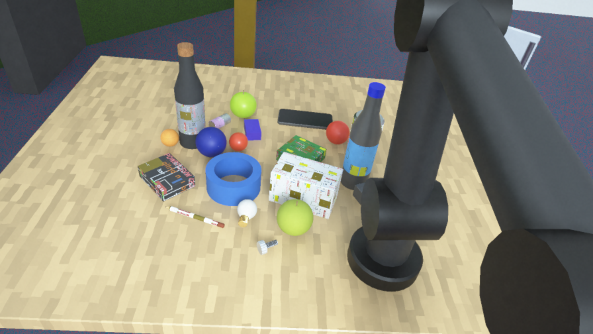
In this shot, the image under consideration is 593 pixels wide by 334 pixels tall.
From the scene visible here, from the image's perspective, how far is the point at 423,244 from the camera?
75.3cm

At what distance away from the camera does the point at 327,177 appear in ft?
2.485

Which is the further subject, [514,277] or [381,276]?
[381,276]

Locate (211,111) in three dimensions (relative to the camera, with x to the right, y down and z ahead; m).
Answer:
(-0.219, -0.142, 1.032)

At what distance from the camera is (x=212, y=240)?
2.340 feet

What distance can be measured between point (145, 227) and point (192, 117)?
0.841 feet

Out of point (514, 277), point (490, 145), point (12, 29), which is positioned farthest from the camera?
point (12, 29)

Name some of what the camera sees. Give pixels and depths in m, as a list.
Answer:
- phone [304, 118]: 1.033 m
- ball [169, 137]: 0.879 m
- battery [220, 121]: 0.963 m

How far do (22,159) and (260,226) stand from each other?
0.519m

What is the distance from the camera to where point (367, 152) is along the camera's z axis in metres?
0.787

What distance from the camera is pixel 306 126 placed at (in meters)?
1.014

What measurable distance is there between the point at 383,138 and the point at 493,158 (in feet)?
2.259

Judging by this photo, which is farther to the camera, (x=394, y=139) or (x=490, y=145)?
(x=394, y=139)

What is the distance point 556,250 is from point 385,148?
2.464 ft

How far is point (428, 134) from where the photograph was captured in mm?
530

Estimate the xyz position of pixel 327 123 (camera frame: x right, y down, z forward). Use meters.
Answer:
(0.079, -0.111, 1.026)

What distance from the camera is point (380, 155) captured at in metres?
0.957

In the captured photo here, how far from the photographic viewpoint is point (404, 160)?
558mm
